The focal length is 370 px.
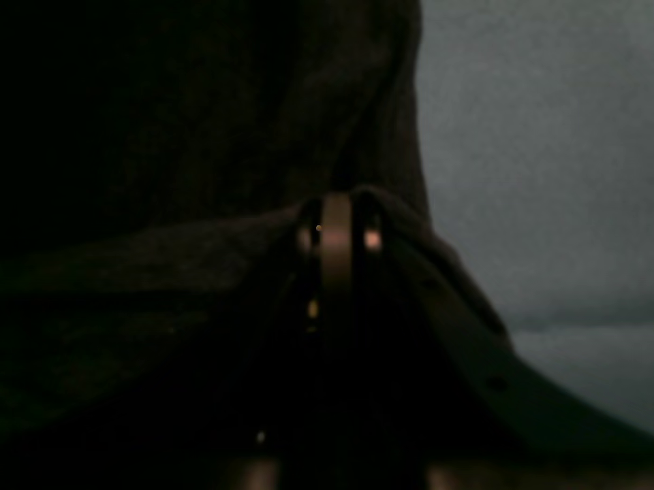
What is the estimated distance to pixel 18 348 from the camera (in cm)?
11.8

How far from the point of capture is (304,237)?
0.096m

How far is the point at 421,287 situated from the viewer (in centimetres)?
7.9

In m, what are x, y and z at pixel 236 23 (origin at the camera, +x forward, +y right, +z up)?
(0.137, -0.032, 0.080)

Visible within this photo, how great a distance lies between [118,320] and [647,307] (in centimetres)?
18.4

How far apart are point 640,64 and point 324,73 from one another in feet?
0.427

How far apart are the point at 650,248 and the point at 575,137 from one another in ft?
0.167

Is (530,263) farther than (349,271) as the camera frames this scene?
Yes

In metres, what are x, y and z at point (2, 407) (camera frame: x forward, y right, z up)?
(0.114, -0.095, -0.048)

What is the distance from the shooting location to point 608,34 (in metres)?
0.145

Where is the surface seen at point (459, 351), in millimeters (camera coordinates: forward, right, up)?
(62, 23, -18)

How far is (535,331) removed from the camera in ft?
0.430

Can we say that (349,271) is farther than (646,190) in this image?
No

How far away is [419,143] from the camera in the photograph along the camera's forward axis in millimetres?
139

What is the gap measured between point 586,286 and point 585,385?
3.6 cm

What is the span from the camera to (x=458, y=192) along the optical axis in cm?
13.7

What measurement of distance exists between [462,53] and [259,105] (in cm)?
8.2

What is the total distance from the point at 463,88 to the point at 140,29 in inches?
4.75

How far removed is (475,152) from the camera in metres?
0.139

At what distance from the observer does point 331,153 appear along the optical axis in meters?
0.127
